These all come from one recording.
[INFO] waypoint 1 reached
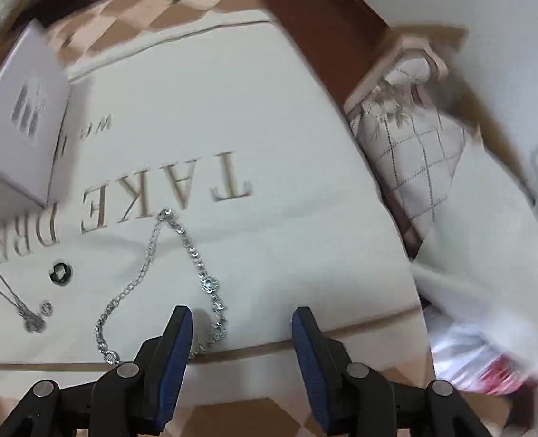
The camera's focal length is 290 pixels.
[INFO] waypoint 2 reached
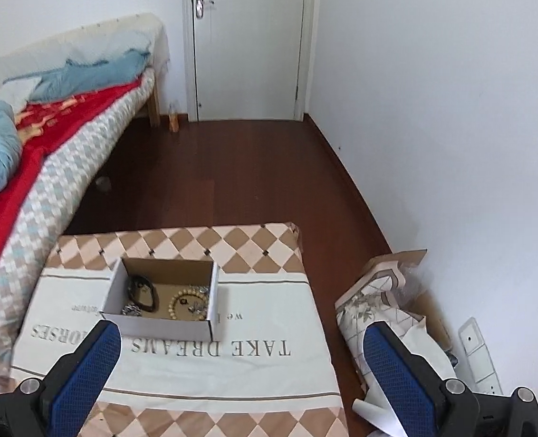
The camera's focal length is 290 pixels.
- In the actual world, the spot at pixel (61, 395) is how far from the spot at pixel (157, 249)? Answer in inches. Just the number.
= 22.3
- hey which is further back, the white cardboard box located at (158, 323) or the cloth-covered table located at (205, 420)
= white cardboard box
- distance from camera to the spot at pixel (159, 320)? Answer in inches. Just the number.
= 15.6
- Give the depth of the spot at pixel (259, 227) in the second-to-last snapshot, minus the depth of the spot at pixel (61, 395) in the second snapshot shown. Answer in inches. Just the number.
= 3.3
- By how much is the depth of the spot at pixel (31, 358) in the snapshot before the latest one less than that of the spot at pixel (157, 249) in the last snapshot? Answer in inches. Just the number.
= 18.8
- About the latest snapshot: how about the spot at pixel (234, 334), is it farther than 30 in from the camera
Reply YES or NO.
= NO
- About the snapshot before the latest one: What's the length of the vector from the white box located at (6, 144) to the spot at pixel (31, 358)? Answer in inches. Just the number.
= 4.9
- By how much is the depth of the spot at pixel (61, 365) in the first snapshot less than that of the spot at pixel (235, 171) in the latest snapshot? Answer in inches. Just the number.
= 62.3
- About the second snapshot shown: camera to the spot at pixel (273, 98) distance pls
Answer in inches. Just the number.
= 88.0
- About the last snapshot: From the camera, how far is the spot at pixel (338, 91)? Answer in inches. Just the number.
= 64.9
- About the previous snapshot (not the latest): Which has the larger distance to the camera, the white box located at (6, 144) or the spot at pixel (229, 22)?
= spot at pixel (229, 22)
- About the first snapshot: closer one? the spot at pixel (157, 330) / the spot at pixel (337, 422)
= spot at pixel (337, 422)
